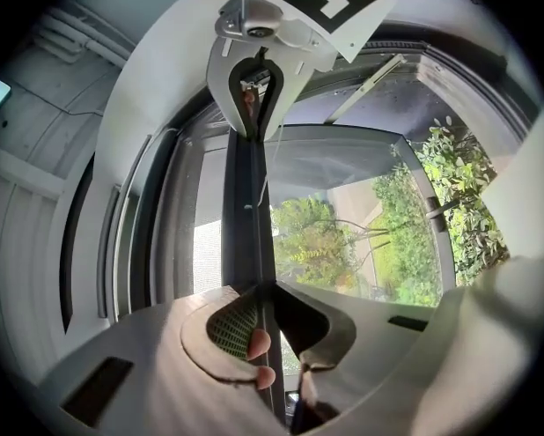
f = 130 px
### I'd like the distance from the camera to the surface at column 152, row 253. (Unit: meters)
~0.223 m.

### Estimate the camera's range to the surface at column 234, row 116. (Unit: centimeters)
~10.8 cm.

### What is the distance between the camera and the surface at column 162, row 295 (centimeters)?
~21.2 cm.

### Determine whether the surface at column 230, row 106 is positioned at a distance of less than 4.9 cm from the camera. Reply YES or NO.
NO.

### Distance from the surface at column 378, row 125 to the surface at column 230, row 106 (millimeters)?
~545 mm.

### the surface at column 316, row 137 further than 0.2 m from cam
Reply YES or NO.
YES.

